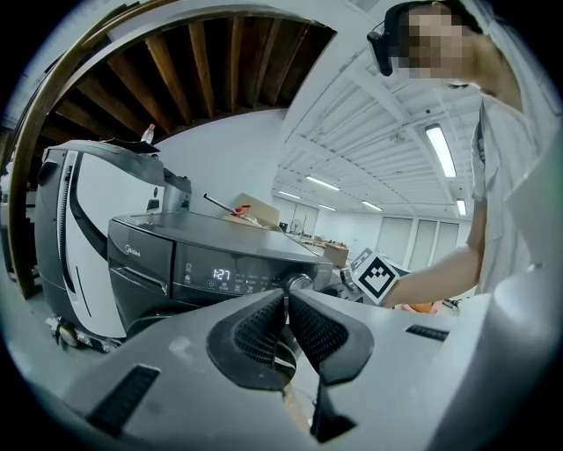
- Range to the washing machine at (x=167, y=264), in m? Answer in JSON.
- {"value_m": 0.207}
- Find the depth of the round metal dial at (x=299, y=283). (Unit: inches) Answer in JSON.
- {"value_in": 11.1}
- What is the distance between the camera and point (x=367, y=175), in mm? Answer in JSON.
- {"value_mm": 2863}
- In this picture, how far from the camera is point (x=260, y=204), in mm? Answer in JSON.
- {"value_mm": 1645}
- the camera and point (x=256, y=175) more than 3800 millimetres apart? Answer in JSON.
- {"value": false}
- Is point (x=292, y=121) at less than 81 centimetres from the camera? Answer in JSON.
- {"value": false}
